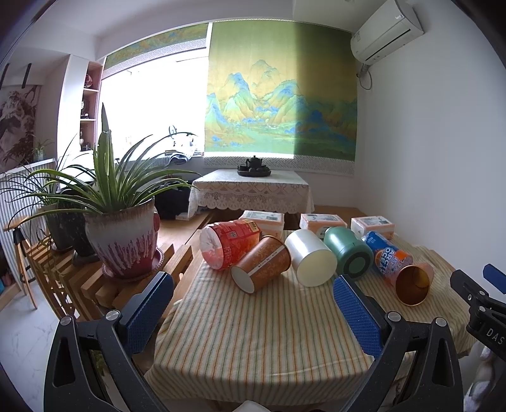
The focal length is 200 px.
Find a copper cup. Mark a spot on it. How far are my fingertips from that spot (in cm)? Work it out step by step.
Where the fingertips would meet: at (253, 266), depth: about 13.1 cm
Copper cup: at (268, 259), depth: about 30.2 cm
Ahead = object depth - fingertip depth = 30.2 - 13.1 = 17.1 cm
Right of the fingertips: about 2.2 cm
Down from the fingertips: about 3.4 cm
Total distance = sqrt(ahead^2 + right^2 + down^2) = sqrt(17.1^2 + 2.2^2 + 3.4^2) = 17.6 cm
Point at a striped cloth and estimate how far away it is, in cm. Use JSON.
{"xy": [278, 345], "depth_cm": 20.7}
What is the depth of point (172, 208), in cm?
139.1
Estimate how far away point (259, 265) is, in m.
0.292
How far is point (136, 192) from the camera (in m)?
0.386
